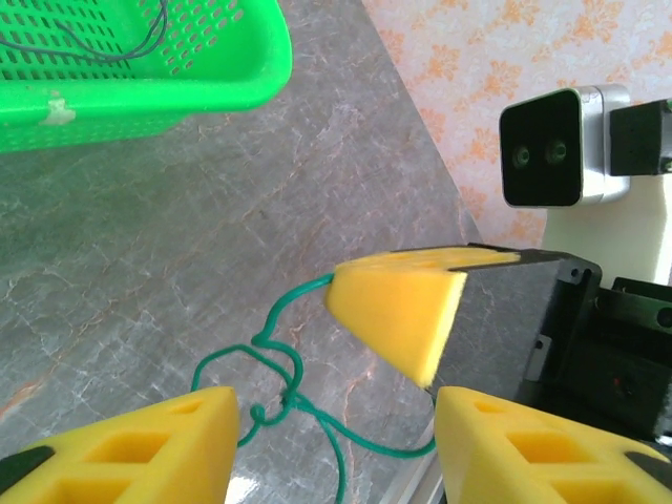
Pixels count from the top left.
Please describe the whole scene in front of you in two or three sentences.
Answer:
A grey, marble-patterned surface holds a bright green plastic basket and a tangled green cord. Yellow gripper fingers show at the bottom edge, and another black and yellow gripper with a camera module mounted near it reaches in from the right. Behind the surface is a pale wall covering with an orange floral pattern.
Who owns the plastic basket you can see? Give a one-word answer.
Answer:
Unknown
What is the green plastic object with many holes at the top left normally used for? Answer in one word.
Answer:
Storage
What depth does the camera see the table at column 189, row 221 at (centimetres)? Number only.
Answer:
26.9
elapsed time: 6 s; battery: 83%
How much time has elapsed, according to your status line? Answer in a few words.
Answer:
6 seconds
